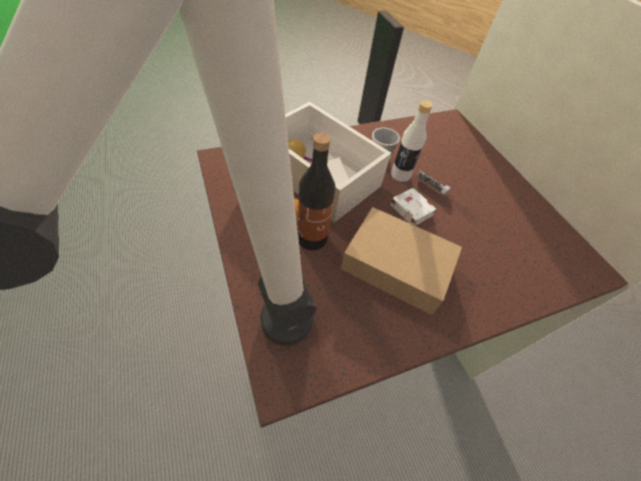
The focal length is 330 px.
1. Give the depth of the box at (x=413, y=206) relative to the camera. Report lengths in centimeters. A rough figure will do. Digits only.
89
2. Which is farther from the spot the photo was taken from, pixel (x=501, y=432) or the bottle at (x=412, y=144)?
pixel (x=501, y=432)
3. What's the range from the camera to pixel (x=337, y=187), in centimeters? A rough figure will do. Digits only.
78
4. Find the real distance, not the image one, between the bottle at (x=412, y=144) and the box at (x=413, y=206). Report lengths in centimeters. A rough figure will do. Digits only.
16
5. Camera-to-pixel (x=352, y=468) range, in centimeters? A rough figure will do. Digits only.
132
